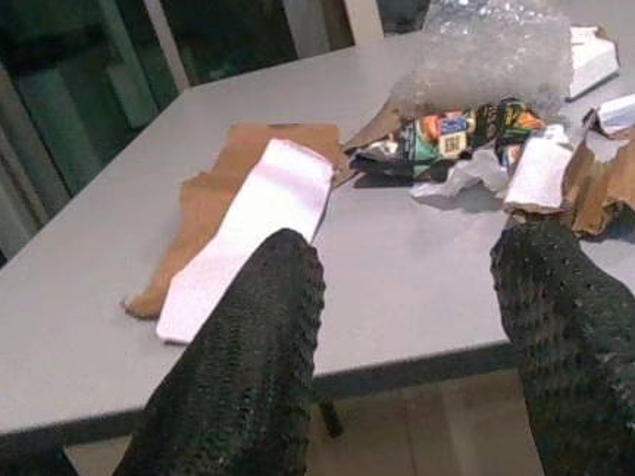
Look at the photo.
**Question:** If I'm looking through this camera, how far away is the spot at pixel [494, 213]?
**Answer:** 32.0 centimetres

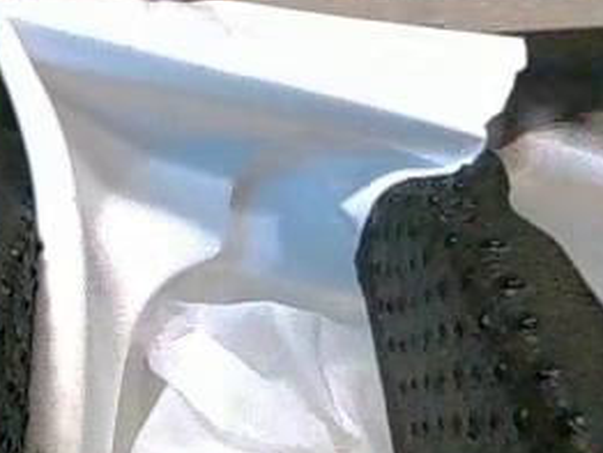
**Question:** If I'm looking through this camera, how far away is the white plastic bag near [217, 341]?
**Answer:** 9.9 centimetres

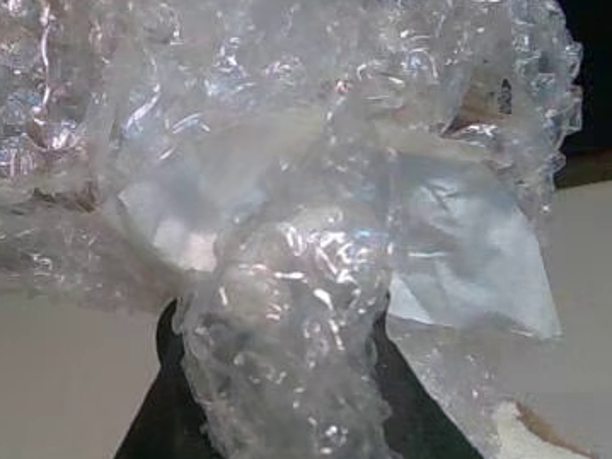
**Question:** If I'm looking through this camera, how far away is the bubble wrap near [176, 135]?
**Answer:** 8.3 centimetres

